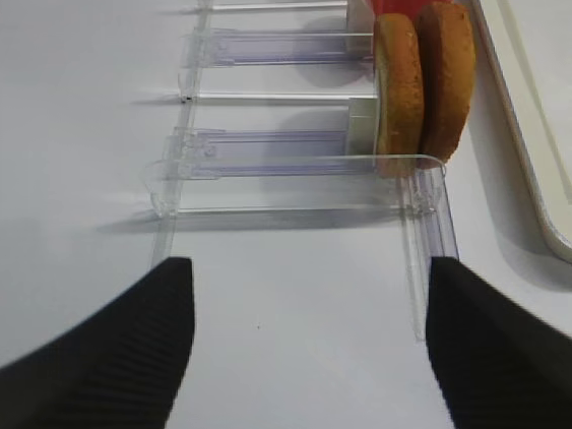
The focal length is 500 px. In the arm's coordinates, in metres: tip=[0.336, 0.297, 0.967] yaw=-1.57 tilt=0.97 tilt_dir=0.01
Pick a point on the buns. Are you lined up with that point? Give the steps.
Buns: pixel (417, 84)
Spot straight below the gripper: (311, 410)
Error right in the image ≈ 0.056 m
Error up in the image ≈ 0.142 m
Image right, in the arm's axes = (cos(yaw), sin(yaw)) = (cos(-1.57), sin(-1.57)) = (0.001, -1.000)
Image up, in the arm's axes = (-sin(yaw), cos(yaw)) = (1.000, 0.001)
Move = error right * image right + error up * image up = 0.056 * (0.001, -1.000) + 0.142 * (1.000, 0.001) = (0.142, -0.056) m
New position = tip + move = (0.336, 0.297) + (0.142, -0.056) = (0.478, 0.241) m
Length of the move = sqrt(0.142^2 + (-0.056)^2) = 0.153 m
Lined up (within 0.02 m)? 0.153 >= 0.02, so no
